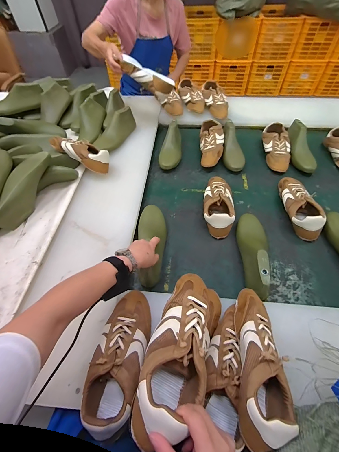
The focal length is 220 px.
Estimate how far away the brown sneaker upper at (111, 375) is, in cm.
45.8
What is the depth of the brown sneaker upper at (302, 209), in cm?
74.4
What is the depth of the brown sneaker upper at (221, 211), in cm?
76.0
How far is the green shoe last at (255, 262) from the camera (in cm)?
63.5
